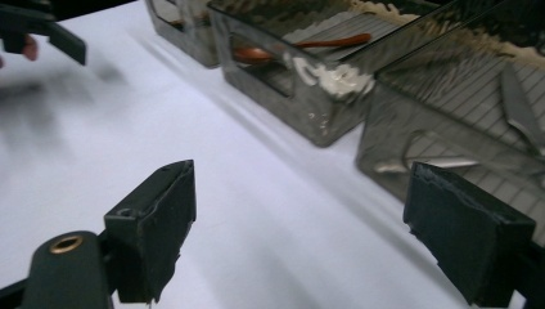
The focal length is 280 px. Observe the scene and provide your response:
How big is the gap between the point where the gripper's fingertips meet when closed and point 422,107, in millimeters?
77

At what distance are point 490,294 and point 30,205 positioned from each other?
0.885ft

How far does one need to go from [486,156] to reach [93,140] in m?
0.287

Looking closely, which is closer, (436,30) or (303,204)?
(303,204)

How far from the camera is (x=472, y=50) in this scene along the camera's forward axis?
0.785 feet

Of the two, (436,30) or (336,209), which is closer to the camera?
(336,209)

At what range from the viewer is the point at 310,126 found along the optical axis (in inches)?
8.64

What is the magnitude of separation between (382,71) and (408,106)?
2.6 cm

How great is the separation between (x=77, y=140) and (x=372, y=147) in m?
0.251

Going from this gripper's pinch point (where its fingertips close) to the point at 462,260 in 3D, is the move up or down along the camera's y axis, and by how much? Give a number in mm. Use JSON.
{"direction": "down", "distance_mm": 21}

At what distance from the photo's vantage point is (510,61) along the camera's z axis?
0.961 feet

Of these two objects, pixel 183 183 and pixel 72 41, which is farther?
pixel 72 41

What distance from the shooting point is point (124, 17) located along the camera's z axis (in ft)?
1.466

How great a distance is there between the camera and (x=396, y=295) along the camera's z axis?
149 mm

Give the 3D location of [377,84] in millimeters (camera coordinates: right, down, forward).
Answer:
(58, -39, 155)

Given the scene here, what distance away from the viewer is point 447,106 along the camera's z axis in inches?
9.79

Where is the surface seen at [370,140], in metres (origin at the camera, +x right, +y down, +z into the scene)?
(0.064, -0.009, 0.182)

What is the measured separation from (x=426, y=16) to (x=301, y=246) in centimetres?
18.9

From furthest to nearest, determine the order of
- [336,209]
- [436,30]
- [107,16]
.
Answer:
[107,16], [436,30], [336,209]

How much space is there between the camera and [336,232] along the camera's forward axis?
0.176 m

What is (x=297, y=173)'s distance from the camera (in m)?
0.210

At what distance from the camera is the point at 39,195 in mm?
212

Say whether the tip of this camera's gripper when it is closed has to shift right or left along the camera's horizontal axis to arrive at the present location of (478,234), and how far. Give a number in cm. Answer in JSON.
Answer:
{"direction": "right", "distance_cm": 4.0}

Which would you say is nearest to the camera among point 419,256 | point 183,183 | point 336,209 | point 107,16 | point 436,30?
point 183,183

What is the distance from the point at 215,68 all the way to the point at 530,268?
31.1 cm

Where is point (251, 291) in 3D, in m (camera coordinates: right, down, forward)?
(-0.012, 0.076, 0.155)

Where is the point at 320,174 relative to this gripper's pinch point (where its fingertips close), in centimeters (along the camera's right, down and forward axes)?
(2.7, 0.8, 9.5)
